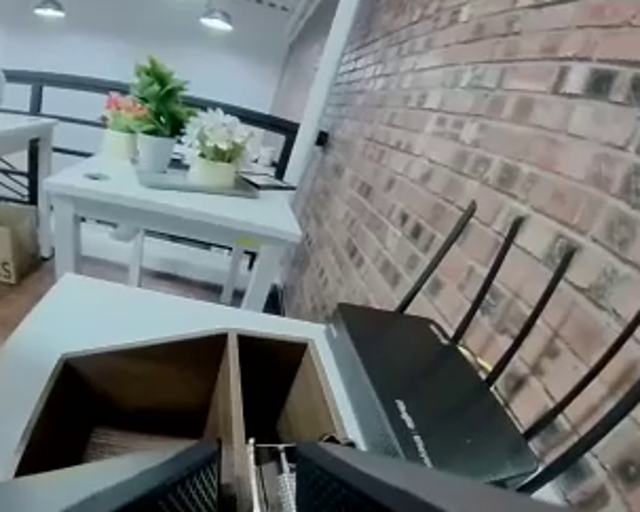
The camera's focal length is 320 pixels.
camera-to-pixel (x=68, y=345) distance (cm) = 23.2
pixel (x=501, y=396) z-depth (cm) = 41.4
lens-to-pixel (x=355, y=1) distance (cm) = 116.3
pixel (x=505, y=51) z-depth (cm) = 54.3
pixel (x=123, y=373) distance from lens (cm) = 16.8
